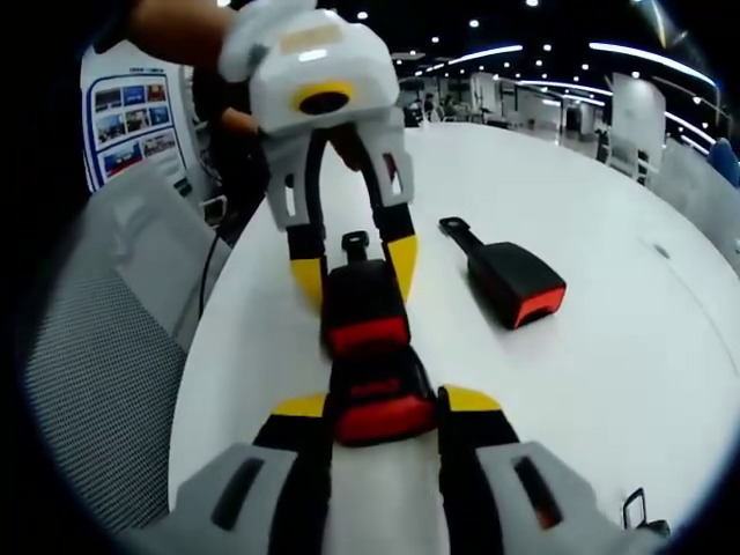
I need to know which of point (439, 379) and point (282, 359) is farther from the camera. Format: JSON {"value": "point (282, 359)"}
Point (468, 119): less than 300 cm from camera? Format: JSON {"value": false}
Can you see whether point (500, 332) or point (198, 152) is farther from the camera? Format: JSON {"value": "point (198, 152)"}
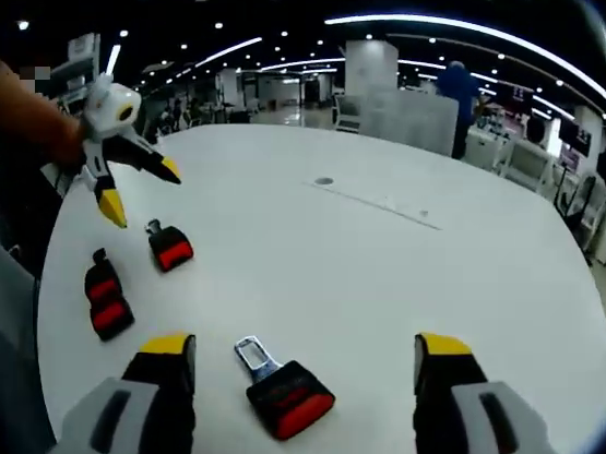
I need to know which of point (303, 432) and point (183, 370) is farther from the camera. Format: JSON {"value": "point (303, 432)"}
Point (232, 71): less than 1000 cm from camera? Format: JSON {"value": true}
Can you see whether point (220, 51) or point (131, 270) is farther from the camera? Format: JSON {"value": "point (220, 51)"}
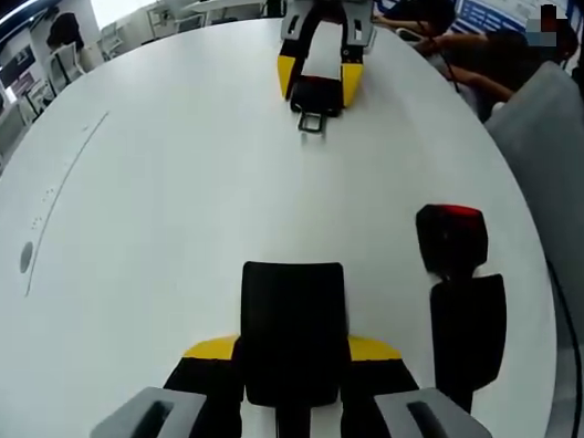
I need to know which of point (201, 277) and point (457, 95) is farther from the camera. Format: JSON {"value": "point (457, 95)"}
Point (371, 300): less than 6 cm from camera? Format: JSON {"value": false}
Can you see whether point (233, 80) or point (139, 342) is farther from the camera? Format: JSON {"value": "point (233, 80)"}
